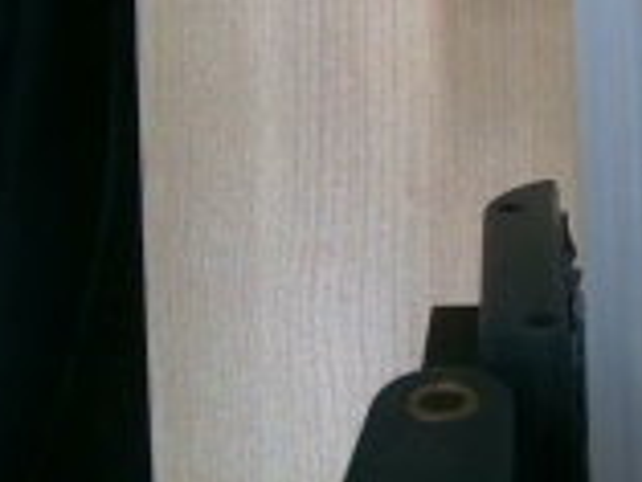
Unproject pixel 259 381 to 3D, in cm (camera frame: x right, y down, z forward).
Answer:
(-1.0, 2.6, 17.5)

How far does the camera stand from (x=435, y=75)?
16.2cm

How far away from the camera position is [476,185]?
161mm

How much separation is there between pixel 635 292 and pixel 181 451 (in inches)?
5.07

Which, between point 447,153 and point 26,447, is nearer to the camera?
point 447,153

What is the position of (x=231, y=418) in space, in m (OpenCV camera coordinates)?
(-0.016, 0.033, 0.177)

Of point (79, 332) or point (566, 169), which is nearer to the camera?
point (566, 169)

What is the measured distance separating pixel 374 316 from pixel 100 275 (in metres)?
0.064

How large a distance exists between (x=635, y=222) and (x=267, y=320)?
0.378ft

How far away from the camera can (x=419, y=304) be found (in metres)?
0.166

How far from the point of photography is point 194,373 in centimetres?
17.8

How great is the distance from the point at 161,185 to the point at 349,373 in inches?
1.97

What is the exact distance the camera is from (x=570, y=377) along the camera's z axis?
0.071 m

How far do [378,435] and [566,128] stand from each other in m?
0.104

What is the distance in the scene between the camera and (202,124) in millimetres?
175

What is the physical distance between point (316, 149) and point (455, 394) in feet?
0.339

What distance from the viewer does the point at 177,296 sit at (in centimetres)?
17.8

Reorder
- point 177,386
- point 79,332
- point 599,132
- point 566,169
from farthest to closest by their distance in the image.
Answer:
1. point 79,332
2. point 177,386
3. point 566,169
4. point 599,132

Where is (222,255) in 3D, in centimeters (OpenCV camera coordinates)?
(-1.7, 0.2, 17.5)

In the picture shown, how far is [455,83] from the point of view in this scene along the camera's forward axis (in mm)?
161

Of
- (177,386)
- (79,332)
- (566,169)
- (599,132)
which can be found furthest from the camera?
(79,332)

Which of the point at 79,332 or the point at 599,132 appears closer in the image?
the point at 599,132

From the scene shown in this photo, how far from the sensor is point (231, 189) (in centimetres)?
17.4
